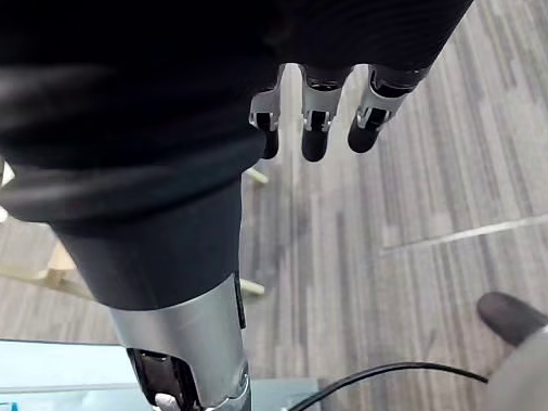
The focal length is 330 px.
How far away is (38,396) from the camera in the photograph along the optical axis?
1.048 feet

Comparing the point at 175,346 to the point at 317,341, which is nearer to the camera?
the point at 175,346

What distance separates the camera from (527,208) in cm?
58.0

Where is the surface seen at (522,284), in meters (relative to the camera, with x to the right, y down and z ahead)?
(0.423, 0.135, 0.542)

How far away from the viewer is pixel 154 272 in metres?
0.064

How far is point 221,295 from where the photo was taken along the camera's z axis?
0.075m

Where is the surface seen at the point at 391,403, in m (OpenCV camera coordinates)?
(0.223, 0.376, 0.594)

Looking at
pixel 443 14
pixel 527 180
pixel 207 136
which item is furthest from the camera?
pixel 527 180

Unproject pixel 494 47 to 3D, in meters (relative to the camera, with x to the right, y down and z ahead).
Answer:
(0.486, -0.348, 0.740)

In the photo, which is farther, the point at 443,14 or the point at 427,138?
the point at 427,138

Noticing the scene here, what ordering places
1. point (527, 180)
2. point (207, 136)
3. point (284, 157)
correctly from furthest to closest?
point (284, 157)
point (527, 180)
point (207, 136)

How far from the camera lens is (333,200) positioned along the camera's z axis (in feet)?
2.845

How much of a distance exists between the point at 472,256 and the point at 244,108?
26.46 inches

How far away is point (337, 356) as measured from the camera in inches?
27.39

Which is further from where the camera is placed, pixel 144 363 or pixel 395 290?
pixel 395 290

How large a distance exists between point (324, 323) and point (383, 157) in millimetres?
426

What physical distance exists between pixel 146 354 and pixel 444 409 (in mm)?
652

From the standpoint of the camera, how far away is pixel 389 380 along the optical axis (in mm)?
611

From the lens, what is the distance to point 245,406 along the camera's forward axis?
0.092 m

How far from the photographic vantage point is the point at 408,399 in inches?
22.76

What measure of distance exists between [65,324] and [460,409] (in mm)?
1729

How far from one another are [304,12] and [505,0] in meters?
0.967

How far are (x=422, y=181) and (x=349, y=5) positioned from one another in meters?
0.727
